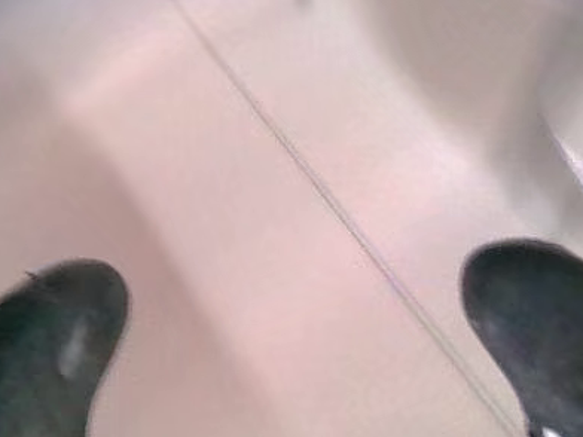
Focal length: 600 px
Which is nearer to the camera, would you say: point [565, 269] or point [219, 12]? point [565, 269]
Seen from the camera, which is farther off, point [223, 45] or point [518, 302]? point [223, 45]
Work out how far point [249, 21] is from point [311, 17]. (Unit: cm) 10
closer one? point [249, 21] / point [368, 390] point [368, 390]
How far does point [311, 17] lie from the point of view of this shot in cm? 95
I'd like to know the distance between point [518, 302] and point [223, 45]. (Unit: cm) 93
